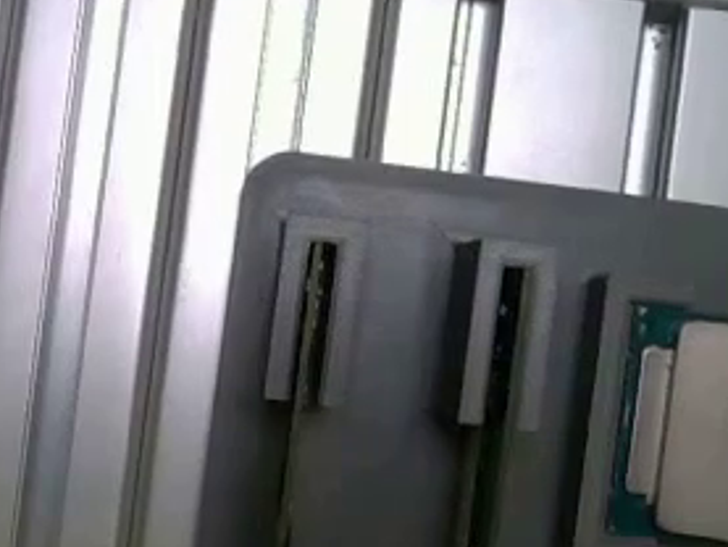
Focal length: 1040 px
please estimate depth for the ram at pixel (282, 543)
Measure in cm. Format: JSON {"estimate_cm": 20.4}
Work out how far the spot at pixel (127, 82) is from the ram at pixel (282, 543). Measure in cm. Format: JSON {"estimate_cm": 10.2}
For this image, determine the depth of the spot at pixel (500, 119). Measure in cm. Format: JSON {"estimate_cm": 22.8}
